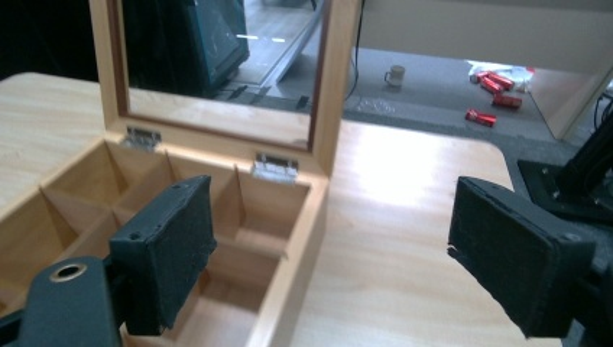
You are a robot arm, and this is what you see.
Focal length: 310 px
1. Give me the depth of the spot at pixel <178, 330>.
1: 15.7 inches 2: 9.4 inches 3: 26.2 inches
2
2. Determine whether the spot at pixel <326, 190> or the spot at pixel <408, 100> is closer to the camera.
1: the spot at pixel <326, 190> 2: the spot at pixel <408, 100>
1
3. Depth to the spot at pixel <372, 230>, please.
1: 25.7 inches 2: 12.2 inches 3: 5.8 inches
2
